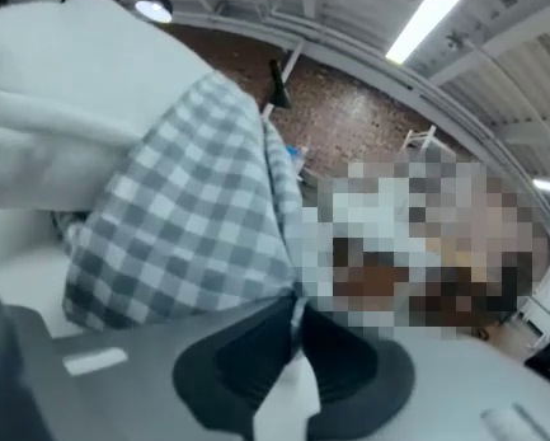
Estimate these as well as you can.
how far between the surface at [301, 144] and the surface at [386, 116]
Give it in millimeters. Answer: Roughly 1405 mm in a straight line.
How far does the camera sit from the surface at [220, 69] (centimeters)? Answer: The surface at [220, 69] sits about 265.3 cm away.
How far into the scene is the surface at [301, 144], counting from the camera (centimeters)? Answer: Estimated at 277.5 cm.
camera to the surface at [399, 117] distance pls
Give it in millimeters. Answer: It's 2324 mm away.
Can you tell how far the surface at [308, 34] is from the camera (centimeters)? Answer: Its depth is about 202.4 cm.
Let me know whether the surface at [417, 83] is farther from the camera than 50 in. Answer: Yep
